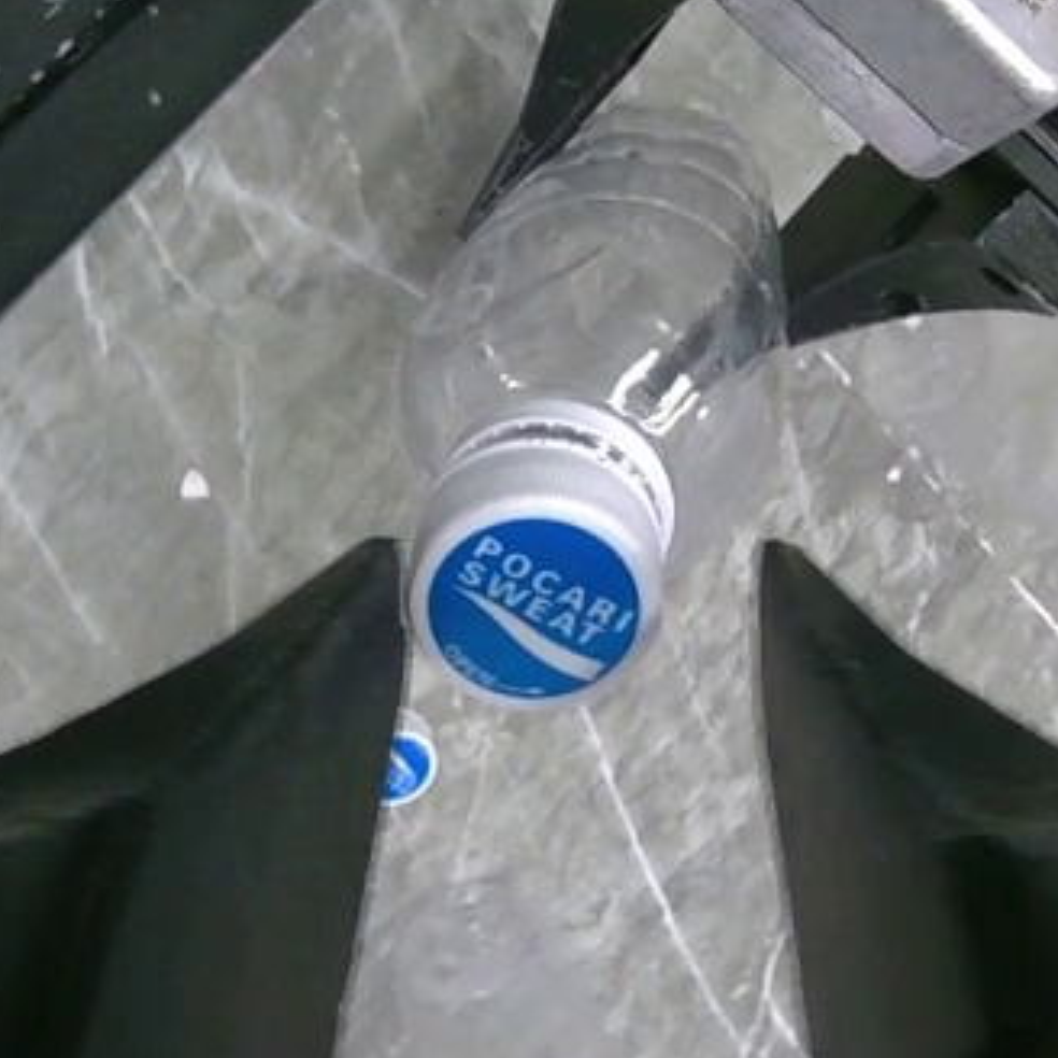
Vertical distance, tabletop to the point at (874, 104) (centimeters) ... 24.2
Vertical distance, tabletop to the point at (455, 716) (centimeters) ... 0.0
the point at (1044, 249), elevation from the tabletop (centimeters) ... 20.9
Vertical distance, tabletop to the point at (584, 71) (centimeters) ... 14.5
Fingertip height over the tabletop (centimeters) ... 24.7
